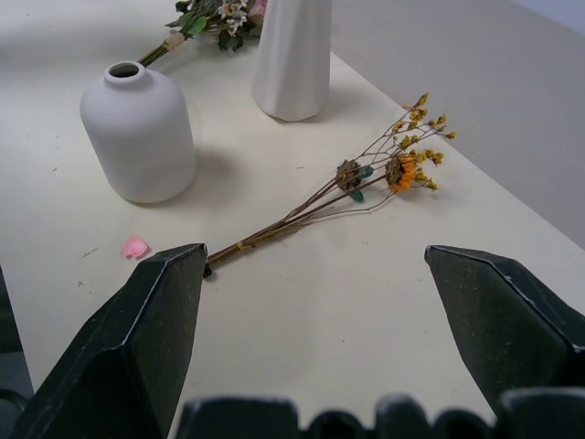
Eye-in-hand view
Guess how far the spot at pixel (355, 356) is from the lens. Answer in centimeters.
Estimated at 23.2 cm.

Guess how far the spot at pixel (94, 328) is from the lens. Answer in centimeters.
Estimated at 6.1 cm.

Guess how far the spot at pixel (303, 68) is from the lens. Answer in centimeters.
Estimated at 32.8 cm.

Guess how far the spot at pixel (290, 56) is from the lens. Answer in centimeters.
Estimated at 31.5 cm.

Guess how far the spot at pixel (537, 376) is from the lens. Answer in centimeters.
Estimated at 6.4 cm.

